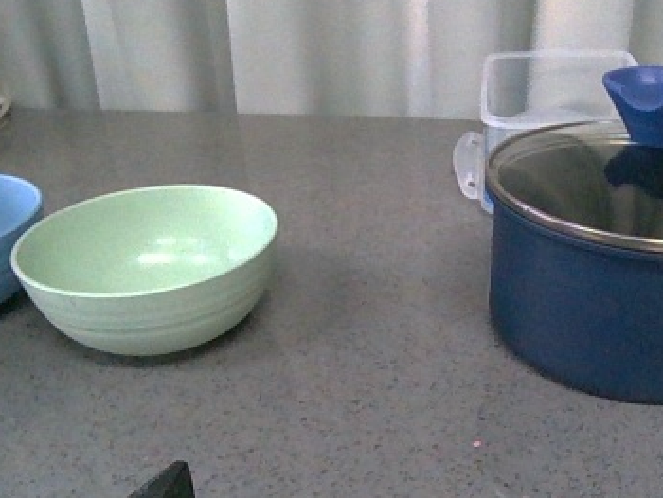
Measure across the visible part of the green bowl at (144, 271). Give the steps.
Actual size: about 12.5 cm
Edges: (14, 270), (271, 270)
Apparent size = 271 - 14 = 257 px
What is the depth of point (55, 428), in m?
0.348
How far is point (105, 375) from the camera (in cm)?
38.3
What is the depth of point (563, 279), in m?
0.345
